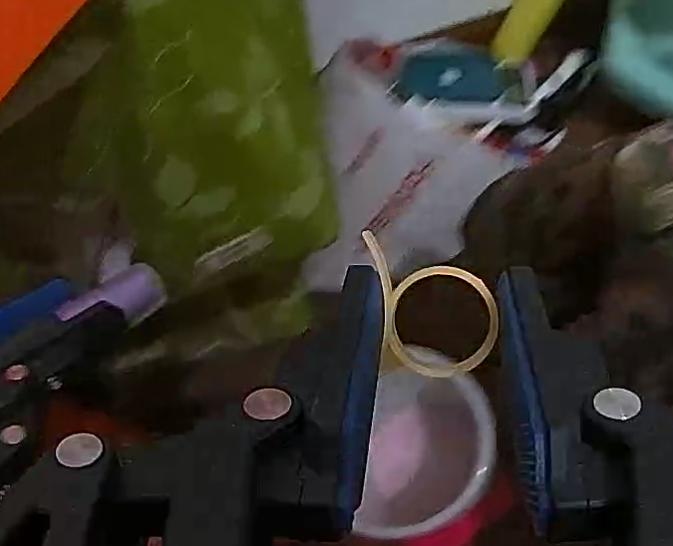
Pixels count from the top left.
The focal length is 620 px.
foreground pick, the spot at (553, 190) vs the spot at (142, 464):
spot at (142, 464)
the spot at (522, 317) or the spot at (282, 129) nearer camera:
spot at (522, 317)
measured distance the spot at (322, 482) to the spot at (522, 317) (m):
0.05
